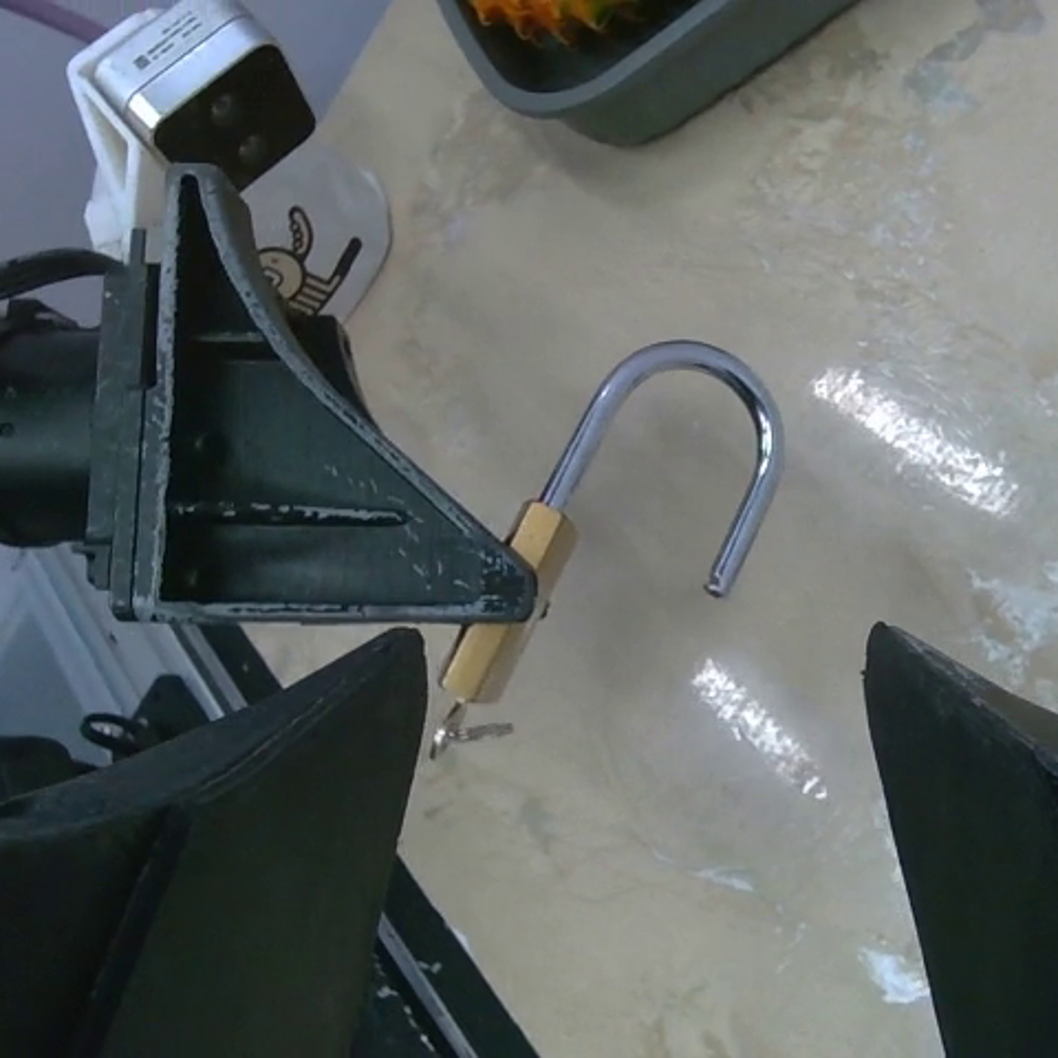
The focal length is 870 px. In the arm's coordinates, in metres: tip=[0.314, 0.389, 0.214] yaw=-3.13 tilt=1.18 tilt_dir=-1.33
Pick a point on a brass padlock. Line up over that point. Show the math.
Brass padlock: pixel (483, 660)
Spot straight below the gripper: (905, 705)
Gap right in the image ≈ -0.060 m
Gap up in the image ≈ 0.004 m
Image right, in the arm's axes = (cos(yaw), sin(yaw)) = (cos(-3.13), sin(-3.13)) = (-1.000, -0.012)
Image up, in the arm's axes = (-sin(yaw), cos(yaw)) = (0.012, -1.000)
Move = gap right × image right + gap up × image up = -0.060 × (-1.000, -0.012) + 0.004 × (0.012, -1.000) = (0.060, -0.003) m
Target = tip + move = (0.314, 0.389) + (0.060, -0.003) = (0.374, 0.386) m
Length of the move = √(0.060² + (-0.003)²) = 0.060 m
Already lined up (within 0.02 m)? 0.060 ≥ 0.02, so no
